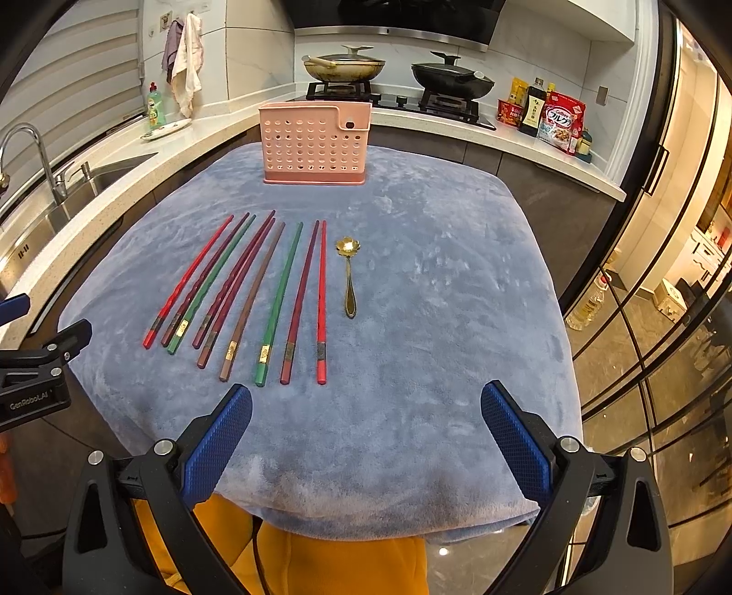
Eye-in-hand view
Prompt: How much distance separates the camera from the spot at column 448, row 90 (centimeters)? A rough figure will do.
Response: Approximately 77cm.

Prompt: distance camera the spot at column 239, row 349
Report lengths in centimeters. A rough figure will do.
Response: Approximately 25cm.

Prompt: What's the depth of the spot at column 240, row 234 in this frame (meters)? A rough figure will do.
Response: Approximately 0.35m.

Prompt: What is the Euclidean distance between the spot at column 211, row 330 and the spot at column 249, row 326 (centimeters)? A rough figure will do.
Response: Approximately 4cm.

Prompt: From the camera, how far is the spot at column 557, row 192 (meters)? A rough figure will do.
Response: Approximately 0.77m.

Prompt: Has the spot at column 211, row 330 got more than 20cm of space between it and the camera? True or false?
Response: True.

